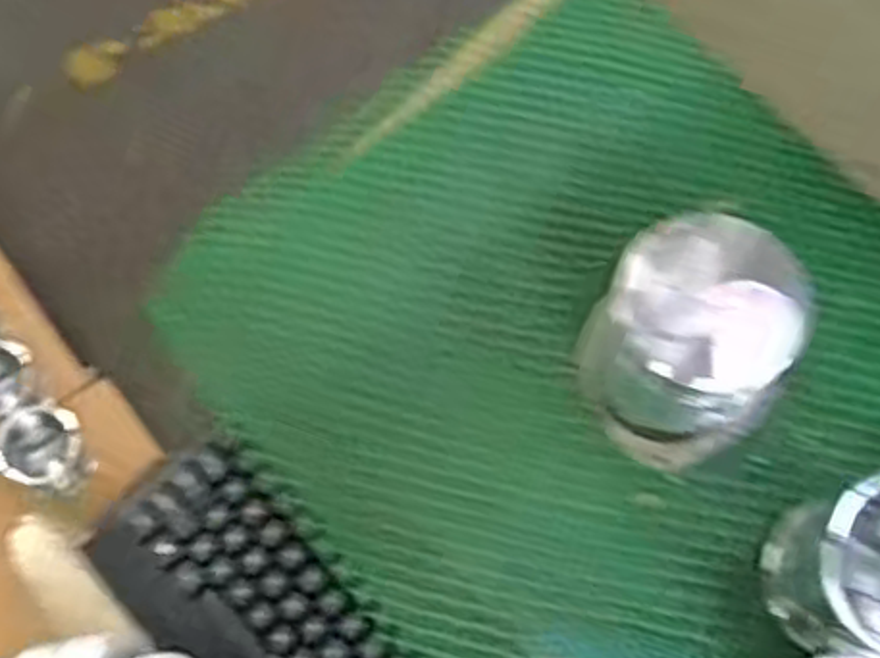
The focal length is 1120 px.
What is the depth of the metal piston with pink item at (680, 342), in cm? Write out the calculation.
Endpoints: (753, 222), (629, 458)
Physical span ≈ 14.3 cm
Apparent span = √((753 − 629)² + (458 − 222)²) = 267 px
Depth = focal length × physical span ÷ apparent span = 1120 × 14.3 ÷ 267 = 60.0 cm
